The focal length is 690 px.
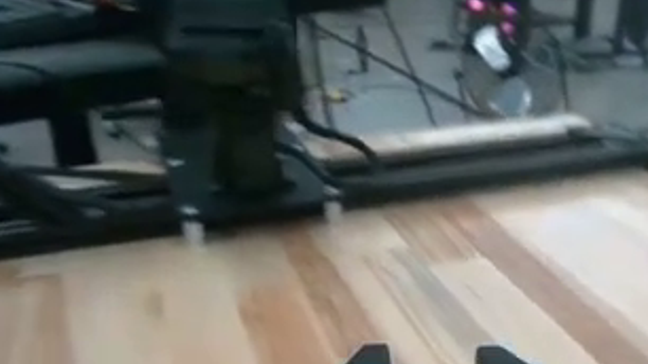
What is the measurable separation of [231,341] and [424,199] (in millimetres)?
236

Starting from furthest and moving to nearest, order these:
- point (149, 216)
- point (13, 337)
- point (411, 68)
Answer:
1. point (411, 68)
2. point (149, 216)
3. point (13, 337)

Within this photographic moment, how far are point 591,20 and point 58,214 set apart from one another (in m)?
4.682

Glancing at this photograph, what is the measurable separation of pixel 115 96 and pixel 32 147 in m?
0.103

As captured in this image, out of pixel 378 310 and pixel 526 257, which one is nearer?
pixel 378 310

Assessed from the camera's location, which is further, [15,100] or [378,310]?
[15,100]

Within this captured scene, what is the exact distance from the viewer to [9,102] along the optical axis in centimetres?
72.8

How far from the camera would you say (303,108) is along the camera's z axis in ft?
1.761

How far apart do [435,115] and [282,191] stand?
2.972 m

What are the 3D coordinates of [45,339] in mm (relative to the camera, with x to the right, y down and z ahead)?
(-156, 89, 388)

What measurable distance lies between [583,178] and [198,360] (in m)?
0.389

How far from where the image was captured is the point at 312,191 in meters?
0.525

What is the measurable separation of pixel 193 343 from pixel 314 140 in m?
0.281

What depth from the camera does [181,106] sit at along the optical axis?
20.45 inches

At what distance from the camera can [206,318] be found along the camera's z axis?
40.4 cm

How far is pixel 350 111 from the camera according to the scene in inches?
138.42

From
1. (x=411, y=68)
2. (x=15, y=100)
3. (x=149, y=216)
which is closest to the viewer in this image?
(x=149, y=216)

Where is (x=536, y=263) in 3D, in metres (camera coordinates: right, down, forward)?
(0.144, 0.055, 0.454)

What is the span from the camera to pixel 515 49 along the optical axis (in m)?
3.465

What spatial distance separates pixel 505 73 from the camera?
10.908ft

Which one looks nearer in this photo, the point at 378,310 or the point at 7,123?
the point at 378,310

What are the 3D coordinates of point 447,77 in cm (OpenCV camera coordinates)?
(67.1, -55.6, 373.7)

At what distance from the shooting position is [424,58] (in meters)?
4.005
